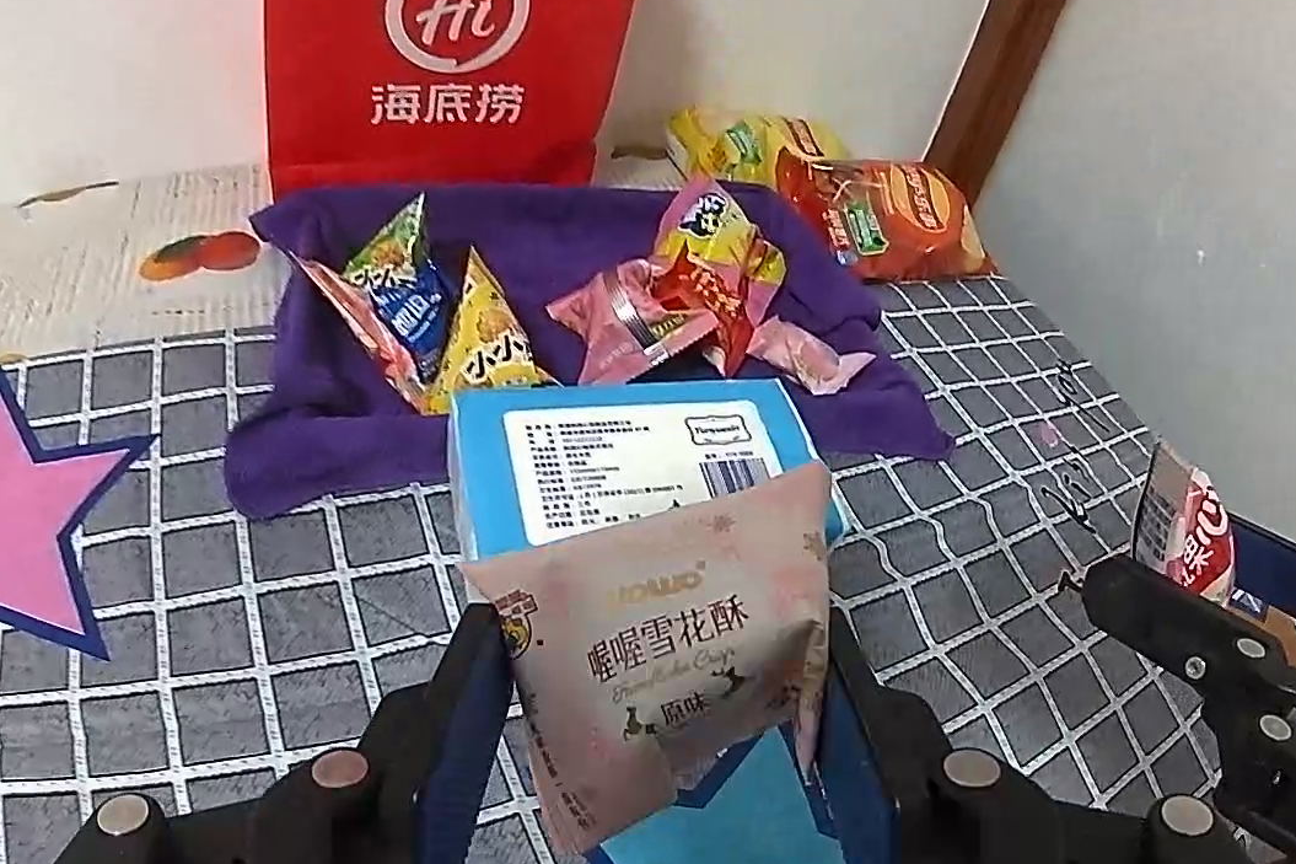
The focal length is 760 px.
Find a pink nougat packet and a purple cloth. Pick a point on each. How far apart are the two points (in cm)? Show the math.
Pink nougat packet: at (668, 634), depth ≈ 10.8 cm
Purple cloth: at (334, 429), depth ≈ 30.8 cm
Offset across the image ≈ 14.3 cm
Depth offset = 30.8 − 10.8 = 20.0 cm
Total distance = √(offset across the image² + depth offset²) = √(14.3² + 20.0²) = 24.6 cm
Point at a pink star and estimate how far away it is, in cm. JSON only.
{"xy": [21, 524], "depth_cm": 26.3}
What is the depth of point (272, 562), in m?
0.294
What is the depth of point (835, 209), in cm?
53.2
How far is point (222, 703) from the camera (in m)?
0.246
